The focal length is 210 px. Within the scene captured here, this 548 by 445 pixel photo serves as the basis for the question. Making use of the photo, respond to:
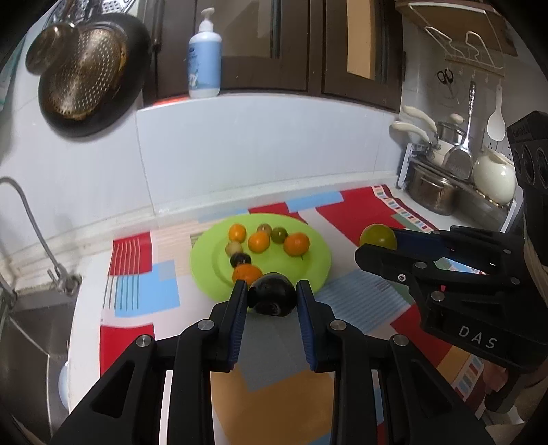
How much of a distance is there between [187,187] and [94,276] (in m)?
0.251

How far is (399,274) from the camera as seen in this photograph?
101mm

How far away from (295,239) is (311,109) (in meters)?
0.276

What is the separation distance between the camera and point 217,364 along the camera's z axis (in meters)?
0.064

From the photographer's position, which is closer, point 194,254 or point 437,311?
point 437,311

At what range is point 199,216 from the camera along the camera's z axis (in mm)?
395

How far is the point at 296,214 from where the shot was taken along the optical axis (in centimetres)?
44.1

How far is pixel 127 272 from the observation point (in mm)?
286

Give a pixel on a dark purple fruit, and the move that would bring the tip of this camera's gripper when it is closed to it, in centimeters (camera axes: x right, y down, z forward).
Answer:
(272, 296), offset (0.0, -0.1, -2.4)

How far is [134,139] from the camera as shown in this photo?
10.78 inches

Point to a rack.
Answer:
(467,185)

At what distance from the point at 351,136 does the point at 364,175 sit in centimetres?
12.9

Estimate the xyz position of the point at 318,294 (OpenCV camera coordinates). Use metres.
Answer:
(0.064, 0.087, 0.279)

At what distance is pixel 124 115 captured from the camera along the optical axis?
242 mm

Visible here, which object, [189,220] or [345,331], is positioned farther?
[189,220]

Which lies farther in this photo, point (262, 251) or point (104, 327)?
point (262, 251)

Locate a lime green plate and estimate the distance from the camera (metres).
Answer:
(318, 259), 0.314 metres

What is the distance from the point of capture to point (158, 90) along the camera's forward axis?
0.952ft

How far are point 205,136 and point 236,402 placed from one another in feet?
1.275

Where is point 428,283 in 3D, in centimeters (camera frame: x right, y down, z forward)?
(7.8, 2.5, 8.1)
